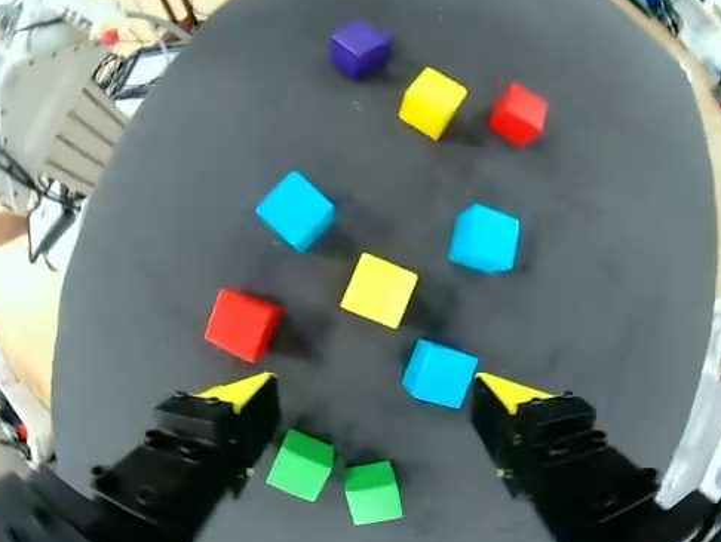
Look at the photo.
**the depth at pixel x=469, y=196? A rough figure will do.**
19 cm

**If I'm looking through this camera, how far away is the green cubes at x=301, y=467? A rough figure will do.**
15 cm

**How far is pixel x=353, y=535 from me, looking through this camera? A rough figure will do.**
17 cm

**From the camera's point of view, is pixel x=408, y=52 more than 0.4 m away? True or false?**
false

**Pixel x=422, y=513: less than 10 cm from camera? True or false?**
false

